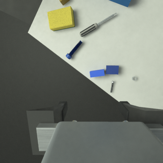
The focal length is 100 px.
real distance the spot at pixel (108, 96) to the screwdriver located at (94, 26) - 960 mm
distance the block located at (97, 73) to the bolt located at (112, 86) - 87 mm
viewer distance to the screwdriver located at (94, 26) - 385 mm
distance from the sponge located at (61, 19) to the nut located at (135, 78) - 374 mm
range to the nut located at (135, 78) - 405 mm
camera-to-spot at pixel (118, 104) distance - 1212 mm
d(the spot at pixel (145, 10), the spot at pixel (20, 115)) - 1872 mm
